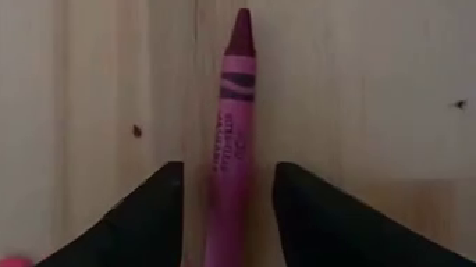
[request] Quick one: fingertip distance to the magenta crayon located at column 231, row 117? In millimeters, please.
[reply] 17
